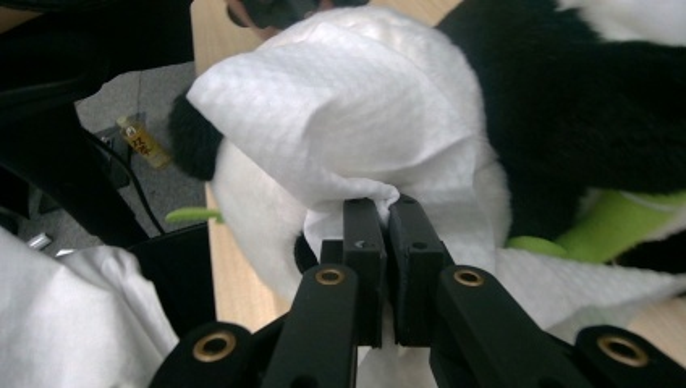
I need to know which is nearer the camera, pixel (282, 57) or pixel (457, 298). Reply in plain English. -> Closer: pixel (457, 298)
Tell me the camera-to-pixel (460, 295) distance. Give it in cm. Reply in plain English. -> Maybe 6.3 centimetres.
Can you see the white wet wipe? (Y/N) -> Y
